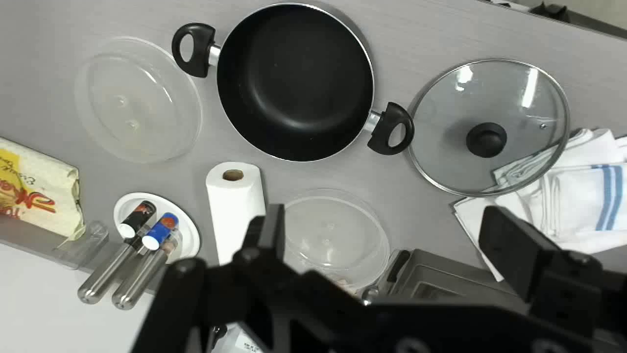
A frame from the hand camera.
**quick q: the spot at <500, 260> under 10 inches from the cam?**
yes

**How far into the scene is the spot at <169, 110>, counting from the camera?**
707 millimetres

